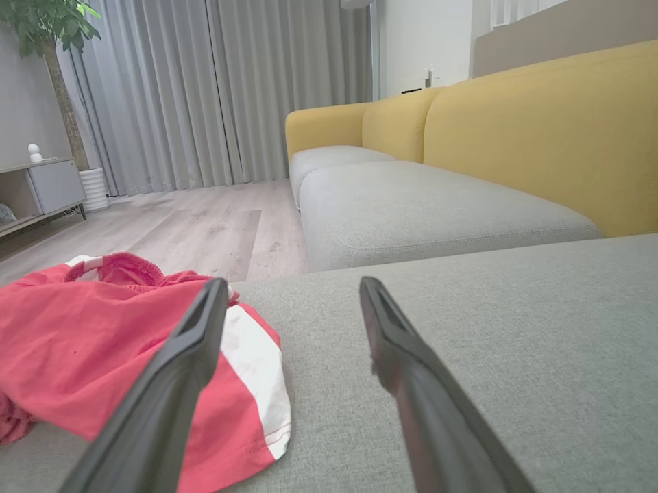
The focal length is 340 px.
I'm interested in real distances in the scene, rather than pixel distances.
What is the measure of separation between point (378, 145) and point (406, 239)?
71.29 inches

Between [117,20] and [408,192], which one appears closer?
[408,192]

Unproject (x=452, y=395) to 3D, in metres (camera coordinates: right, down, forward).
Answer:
(0.027, 0.032, 0.074)

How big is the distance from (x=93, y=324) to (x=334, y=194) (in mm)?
857

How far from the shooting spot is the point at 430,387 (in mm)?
76

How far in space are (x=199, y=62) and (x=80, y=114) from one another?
4.251 ft

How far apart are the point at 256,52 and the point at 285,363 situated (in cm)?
366.8

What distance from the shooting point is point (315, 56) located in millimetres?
3378

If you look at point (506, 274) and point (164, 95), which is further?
point (164, 95)

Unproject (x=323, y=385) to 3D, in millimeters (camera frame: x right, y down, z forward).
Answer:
(-4, 107, 253)

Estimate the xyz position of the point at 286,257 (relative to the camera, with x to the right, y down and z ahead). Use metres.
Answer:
(-0.192, 0.052, 1.516)

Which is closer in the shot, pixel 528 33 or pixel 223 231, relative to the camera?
pixel 528 33

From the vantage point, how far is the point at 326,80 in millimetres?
3462

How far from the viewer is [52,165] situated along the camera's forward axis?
215.5cm

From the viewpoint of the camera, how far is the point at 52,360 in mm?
212

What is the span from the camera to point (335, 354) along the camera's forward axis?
0.286m

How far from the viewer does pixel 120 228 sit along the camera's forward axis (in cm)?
219.1

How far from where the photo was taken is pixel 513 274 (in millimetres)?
419

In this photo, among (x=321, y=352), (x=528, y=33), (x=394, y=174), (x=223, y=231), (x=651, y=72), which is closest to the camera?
(x=321, y=352)

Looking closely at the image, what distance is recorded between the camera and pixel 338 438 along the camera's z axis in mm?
211

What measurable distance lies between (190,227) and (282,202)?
761mm

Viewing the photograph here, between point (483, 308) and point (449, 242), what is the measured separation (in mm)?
358

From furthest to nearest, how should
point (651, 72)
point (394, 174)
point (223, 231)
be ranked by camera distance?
point (223, 231) → point (394, 174) → point (651, 72)
